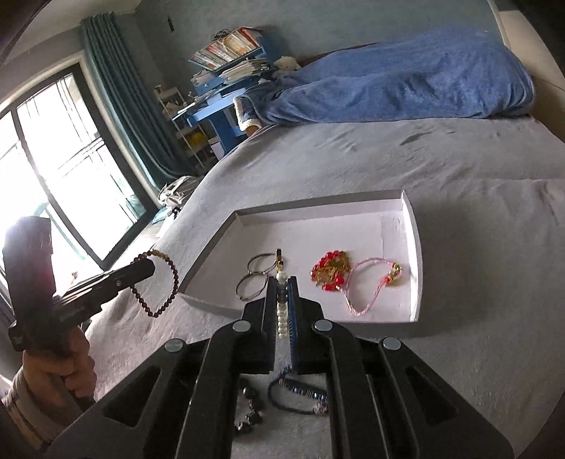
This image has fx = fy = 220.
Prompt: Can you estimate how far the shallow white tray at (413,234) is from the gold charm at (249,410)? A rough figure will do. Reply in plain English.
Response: The distance from the gold charm at (249,410) to the shallow white tray at (413,234) is 10 in.

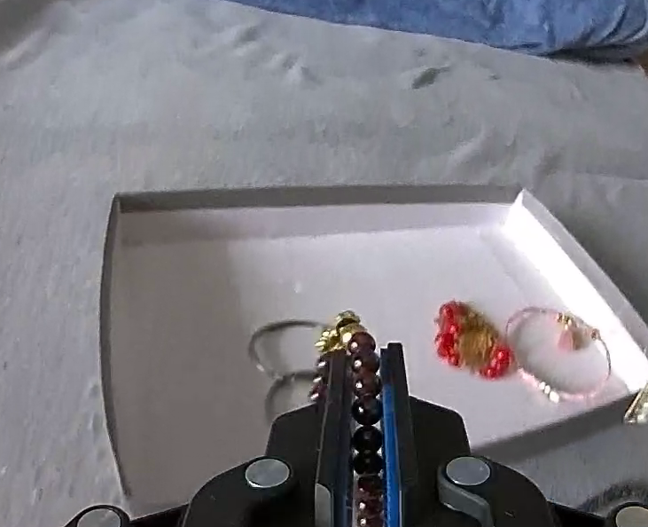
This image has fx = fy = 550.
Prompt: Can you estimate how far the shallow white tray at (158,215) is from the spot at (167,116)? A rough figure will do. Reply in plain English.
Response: The distance from the spot at (167,116) to the shallow white tray at (158,215) is 7 in.

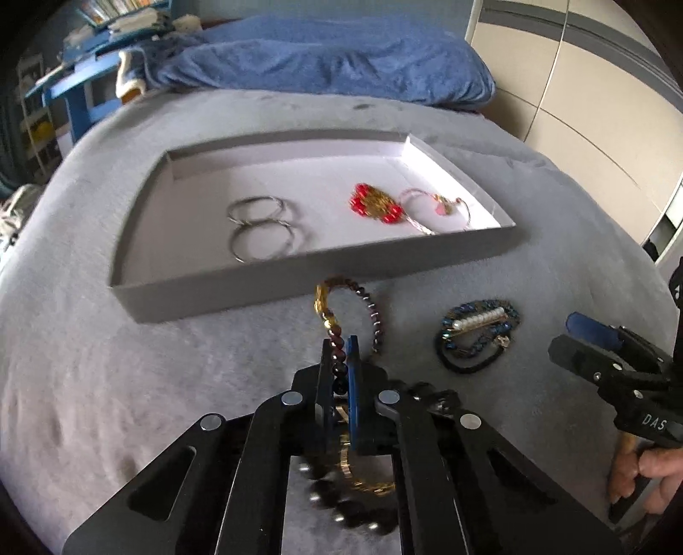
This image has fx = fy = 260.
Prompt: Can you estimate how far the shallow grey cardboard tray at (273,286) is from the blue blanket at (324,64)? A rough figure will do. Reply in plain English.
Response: The distance from the blue blanket at (324,64) to the shallow grey cardboard tray at (273,286) is 34 in.

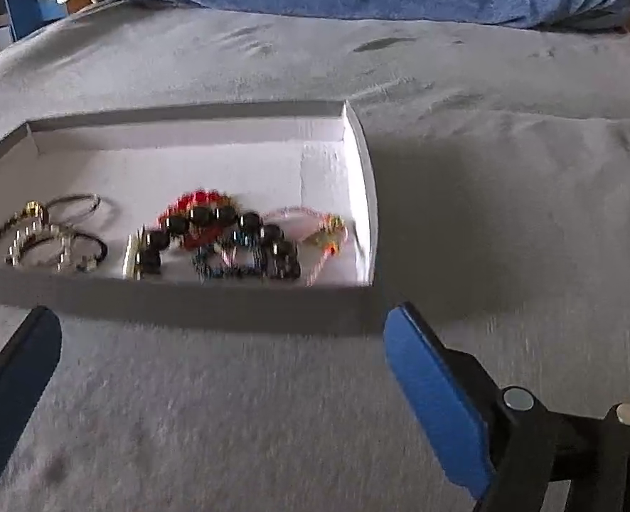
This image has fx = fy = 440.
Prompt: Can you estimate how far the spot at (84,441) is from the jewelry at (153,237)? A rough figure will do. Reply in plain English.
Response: The distance from the jewelry at (153,237) to the spot at (84,441) is 5 in.

